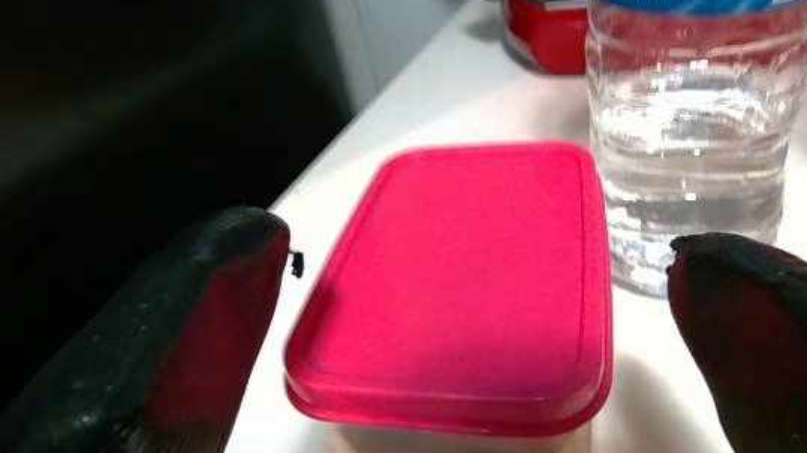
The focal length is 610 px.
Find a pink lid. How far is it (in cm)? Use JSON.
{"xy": [455, 314], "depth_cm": 11.5}
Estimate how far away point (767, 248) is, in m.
0.083
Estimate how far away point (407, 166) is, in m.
0.167
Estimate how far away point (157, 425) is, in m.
0.061
